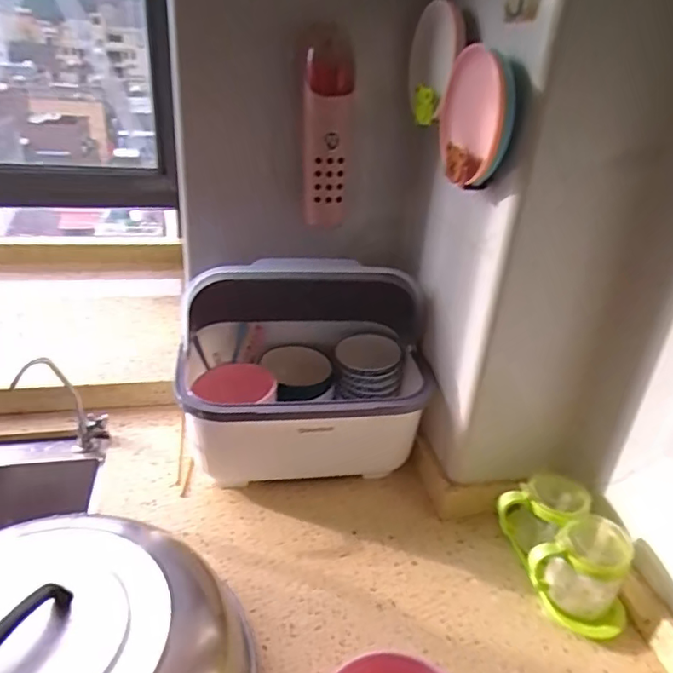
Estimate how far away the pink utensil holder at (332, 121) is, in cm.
86.7
